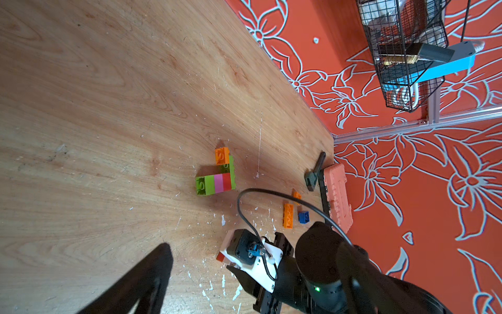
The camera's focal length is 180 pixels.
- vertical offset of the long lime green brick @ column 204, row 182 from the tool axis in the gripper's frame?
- down: 4.0 inches
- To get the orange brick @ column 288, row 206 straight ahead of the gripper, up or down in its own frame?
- down
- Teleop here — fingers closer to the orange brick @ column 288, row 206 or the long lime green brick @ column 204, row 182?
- the long lime green brick
